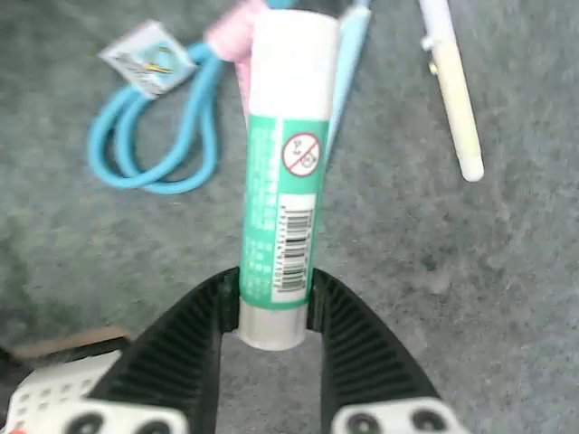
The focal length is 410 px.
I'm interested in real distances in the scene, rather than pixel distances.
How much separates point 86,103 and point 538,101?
23.6 centimetres

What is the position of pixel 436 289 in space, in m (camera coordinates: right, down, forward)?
(0.084, 0.044, 0.248)

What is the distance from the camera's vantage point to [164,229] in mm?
218

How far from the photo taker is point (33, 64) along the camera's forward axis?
0.190 m

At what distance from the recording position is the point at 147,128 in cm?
20.3

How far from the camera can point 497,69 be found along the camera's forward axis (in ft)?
0.712

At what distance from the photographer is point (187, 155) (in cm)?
20.9

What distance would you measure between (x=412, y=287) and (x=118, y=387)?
7.74 inches

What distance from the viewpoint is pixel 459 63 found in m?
0.205

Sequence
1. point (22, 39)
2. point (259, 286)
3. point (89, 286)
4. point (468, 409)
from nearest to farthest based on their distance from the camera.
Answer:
1. point (259, 286)
2. point (22, 39)
3. point (89, 286)
4. point (468, 409)

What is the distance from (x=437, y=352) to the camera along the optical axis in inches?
10.23

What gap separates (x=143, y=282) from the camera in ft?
0.737

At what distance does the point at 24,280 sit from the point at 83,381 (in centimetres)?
6.2

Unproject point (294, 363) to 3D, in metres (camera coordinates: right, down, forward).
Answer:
(-0.002, 0.088, 0.248)

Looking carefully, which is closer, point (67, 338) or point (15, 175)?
point (15, 175)

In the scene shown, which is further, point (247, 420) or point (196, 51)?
point (247, 420)

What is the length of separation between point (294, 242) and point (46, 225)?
0.532 feet

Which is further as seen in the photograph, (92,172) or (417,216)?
(417,216)

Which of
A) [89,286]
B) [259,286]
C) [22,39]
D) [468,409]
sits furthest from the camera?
[468,409]

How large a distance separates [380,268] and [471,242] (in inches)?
2.24

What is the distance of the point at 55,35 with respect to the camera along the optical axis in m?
0.188

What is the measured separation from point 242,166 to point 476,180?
0.434ft

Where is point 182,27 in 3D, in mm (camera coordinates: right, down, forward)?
(-55, -89, 193)
